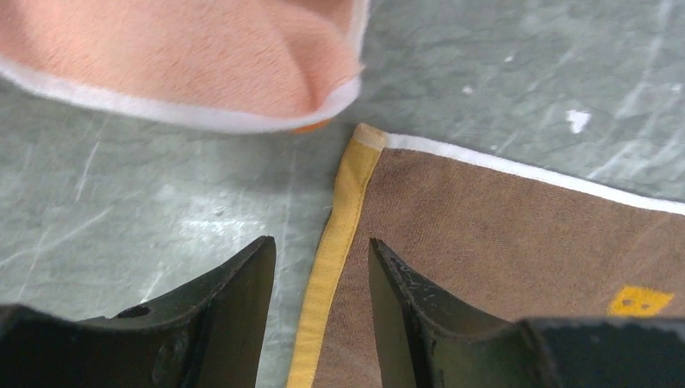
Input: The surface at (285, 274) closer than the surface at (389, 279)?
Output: no
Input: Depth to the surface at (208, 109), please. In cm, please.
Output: ~9.6 cm
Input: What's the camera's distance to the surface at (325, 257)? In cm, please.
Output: ~19.5 cm
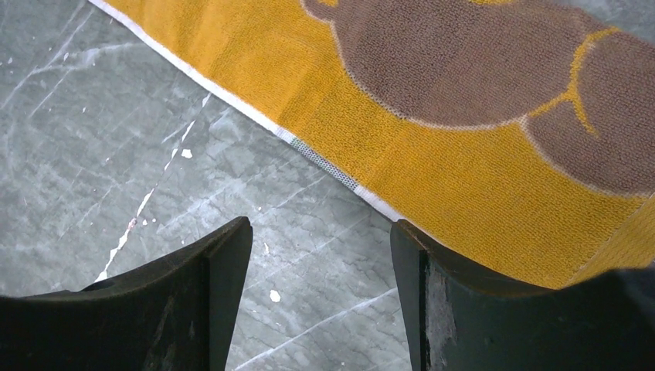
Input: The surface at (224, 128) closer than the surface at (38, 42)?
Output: yes
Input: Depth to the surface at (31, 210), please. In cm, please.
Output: ~27.4 cm
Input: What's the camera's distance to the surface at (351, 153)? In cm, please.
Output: ~18.7 cm
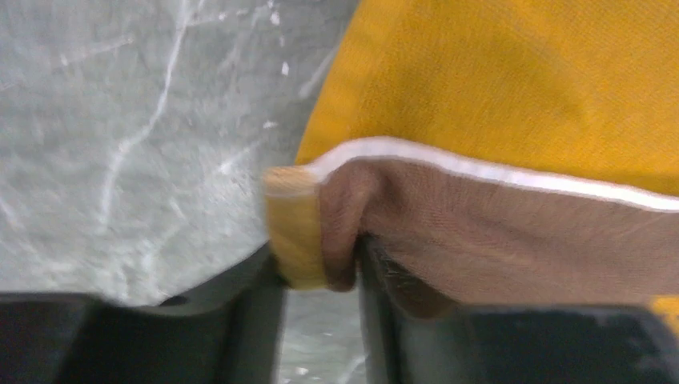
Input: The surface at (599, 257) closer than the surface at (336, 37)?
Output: no
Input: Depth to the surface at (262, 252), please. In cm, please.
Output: ~11.1 cm
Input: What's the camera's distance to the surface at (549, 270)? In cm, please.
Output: ~15.8 cm
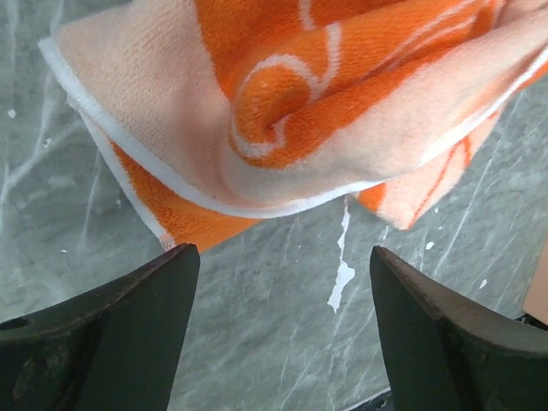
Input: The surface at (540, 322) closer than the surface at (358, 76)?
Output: no
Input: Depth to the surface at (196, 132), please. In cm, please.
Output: ~16.0 cm
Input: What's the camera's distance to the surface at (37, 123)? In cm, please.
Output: ~14.9 cm
